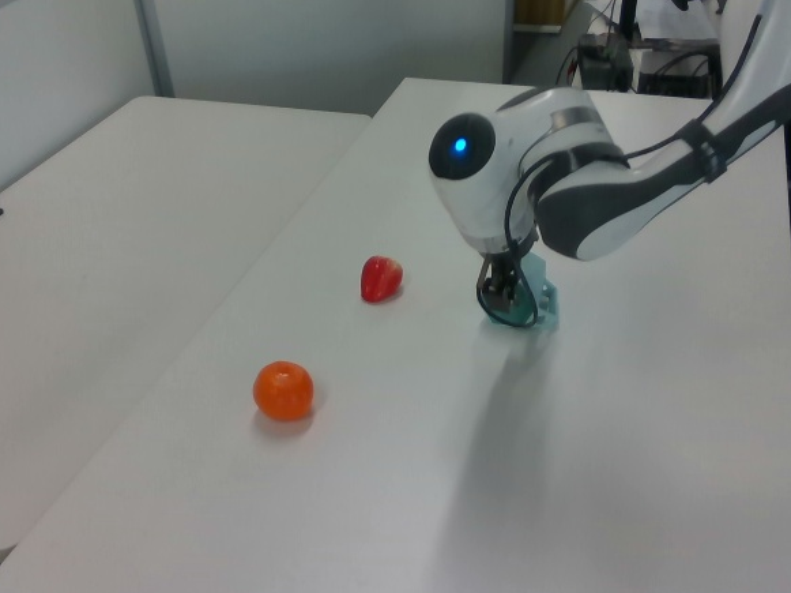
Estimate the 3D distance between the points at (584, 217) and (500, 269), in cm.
24.3
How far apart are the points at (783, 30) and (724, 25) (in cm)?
5.5
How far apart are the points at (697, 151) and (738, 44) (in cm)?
10.2
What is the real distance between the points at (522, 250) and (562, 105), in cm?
20.4
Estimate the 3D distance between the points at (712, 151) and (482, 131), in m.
0.206
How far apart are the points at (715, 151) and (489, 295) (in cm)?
33.4
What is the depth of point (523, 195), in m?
0.880
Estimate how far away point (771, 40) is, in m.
0.729
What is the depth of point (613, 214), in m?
0.762
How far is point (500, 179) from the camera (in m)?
0.803
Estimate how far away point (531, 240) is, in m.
0.972
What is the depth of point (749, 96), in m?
0.735
